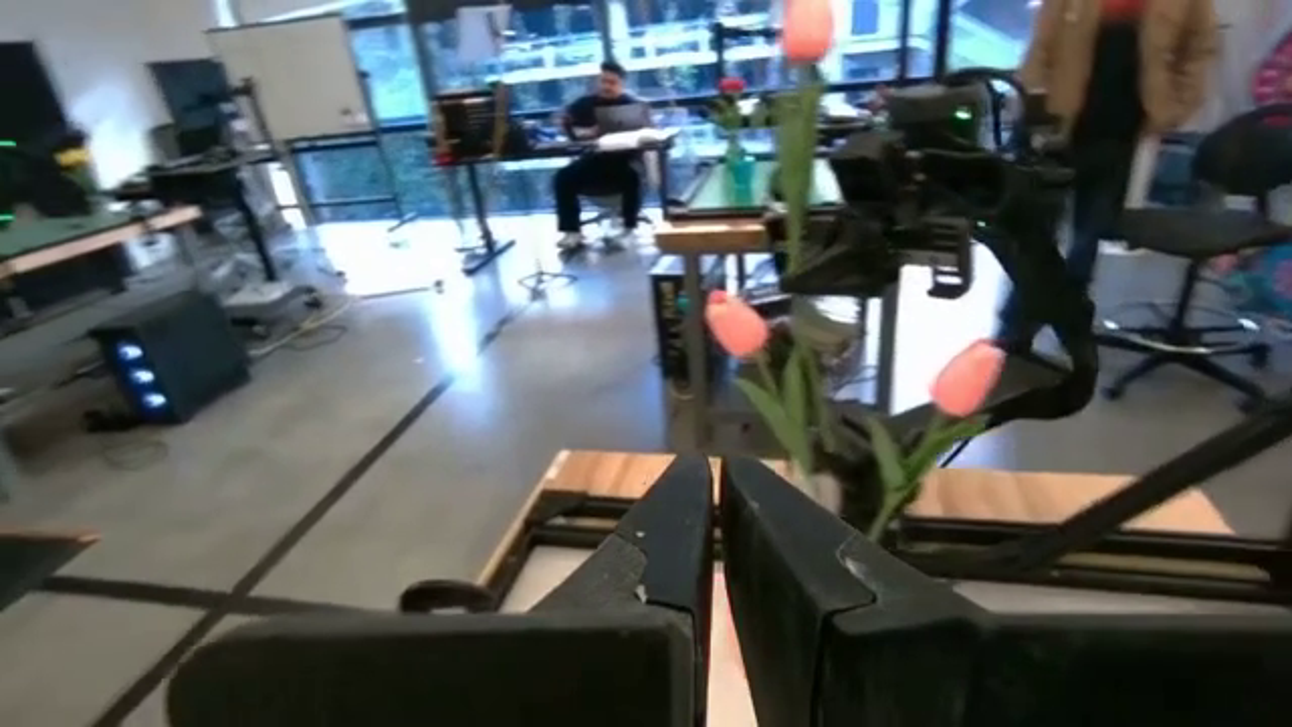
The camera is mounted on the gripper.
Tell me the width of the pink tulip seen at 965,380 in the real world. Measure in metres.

About 0.03 m, judging by the image.

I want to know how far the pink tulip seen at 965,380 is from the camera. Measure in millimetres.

I'd say 368 mm.

